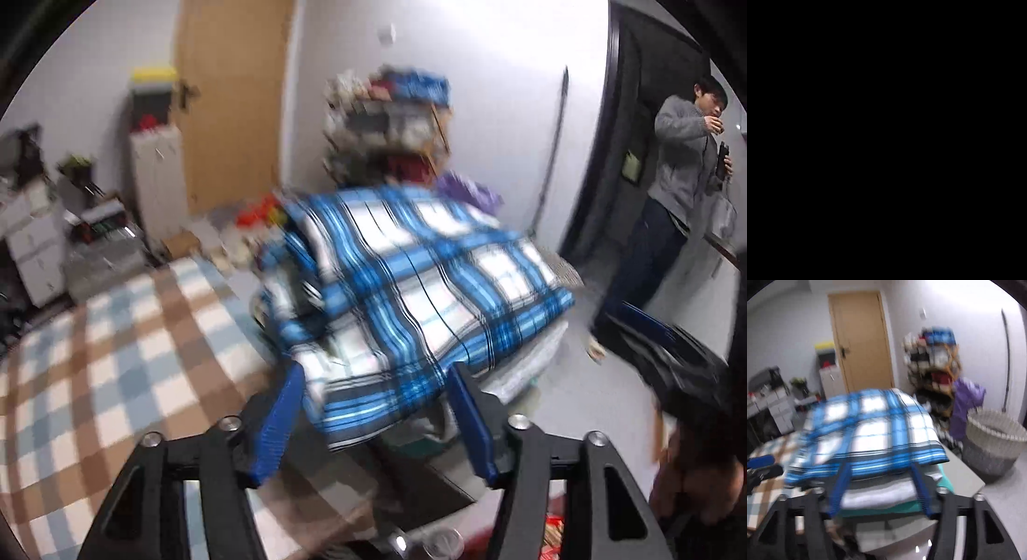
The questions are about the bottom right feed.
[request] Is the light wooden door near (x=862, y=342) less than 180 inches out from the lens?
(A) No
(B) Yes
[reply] (B) Yes
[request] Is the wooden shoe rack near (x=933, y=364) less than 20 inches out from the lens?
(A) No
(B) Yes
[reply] (A) No
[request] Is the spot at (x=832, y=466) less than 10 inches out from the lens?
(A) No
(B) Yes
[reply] (B) Yes
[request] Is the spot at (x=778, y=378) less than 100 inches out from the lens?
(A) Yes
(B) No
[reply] (A) Yes
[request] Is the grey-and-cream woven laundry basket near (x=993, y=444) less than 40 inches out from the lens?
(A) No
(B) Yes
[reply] (B) Yes
